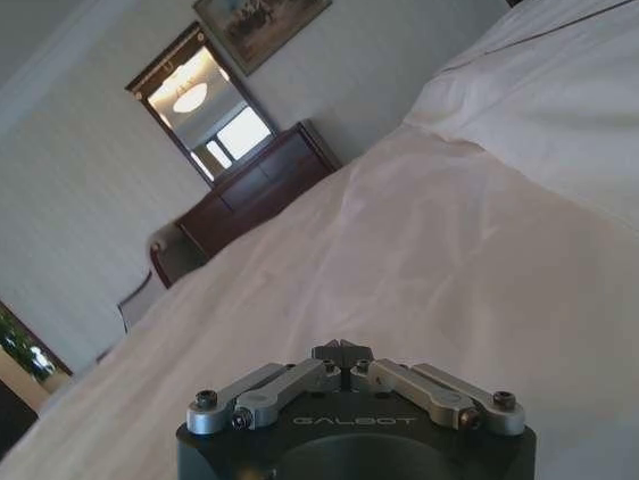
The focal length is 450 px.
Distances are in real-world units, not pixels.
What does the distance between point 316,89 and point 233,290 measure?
2.726 m

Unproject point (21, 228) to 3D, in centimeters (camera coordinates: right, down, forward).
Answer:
(-258.4, -10.3, 381.6)

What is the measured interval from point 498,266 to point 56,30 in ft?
12.658

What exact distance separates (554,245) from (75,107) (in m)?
3.929

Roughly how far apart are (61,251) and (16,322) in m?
0.913

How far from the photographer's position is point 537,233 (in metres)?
0.299

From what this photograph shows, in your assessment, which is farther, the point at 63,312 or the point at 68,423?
the point at 63,312

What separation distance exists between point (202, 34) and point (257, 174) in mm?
1121

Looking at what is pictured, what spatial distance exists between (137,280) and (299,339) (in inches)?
148.73

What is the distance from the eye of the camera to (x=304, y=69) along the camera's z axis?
3260 millimetres

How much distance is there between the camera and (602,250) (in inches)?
9.35

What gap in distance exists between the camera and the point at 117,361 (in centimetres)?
112.5

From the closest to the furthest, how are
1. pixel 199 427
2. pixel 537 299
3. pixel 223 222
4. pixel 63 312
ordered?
pixel 199 427, pixel 537 299, pixel 223 222, pixel 63 312

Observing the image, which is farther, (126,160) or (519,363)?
(126,160)

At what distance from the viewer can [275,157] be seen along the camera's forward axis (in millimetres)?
3012

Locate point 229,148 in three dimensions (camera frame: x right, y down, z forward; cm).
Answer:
(-70.2, -70.7, 346.5)

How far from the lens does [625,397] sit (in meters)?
0.164

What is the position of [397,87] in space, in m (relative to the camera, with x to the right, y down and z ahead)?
(0.560, -1.102, 3.239)

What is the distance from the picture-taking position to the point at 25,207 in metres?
3.754

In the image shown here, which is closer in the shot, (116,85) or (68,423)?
(68,423)

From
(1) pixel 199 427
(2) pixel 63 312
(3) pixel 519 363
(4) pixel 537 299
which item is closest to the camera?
(1) pixel 199 427

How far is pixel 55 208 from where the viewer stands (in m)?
3.735

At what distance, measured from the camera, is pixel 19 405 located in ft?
14.533
